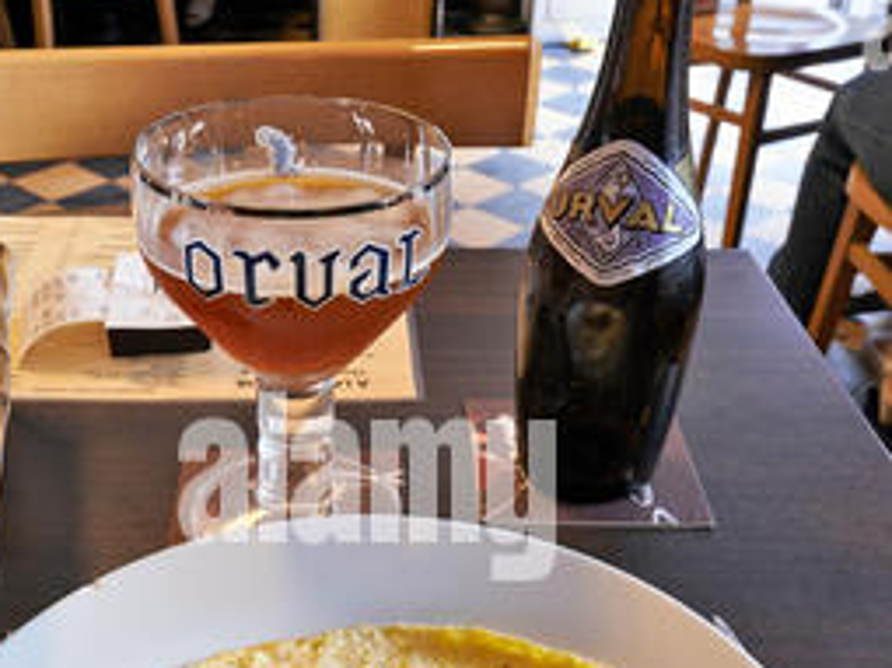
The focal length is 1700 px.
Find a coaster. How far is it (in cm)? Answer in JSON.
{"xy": [631, 512], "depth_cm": 72.4}
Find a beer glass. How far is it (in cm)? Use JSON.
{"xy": [292, 267], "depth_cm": 65.3}
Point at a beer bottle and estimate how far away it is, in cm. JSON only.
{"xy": [624, 232], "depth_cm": 70.0}
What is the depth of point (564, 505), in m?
0.73
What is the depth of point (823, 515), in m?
0.73
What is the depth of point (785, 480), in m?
0.75
